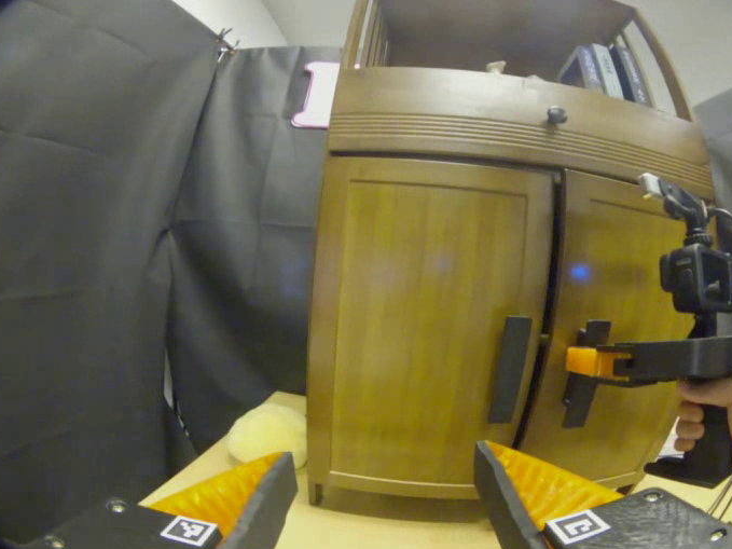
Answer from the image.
The brown wooden shoe cabinet at (434, 309) appears at a camera distance of 41 centimetres.
The camera is separated from the point at (240, 367) by 100 centimetres.
In camera coordinates, the open top shelf at (489, 28) has a depth of 59 centimetres.
The camera is separated from the point at (643, 268) by 35 centimetres.
From the viewpoint of this photo, the point at (359, 198) is 42 centimetres away.
Of the two, the point at (595, 178) and the point at (308, 271), the farther is the point at (308, 271).
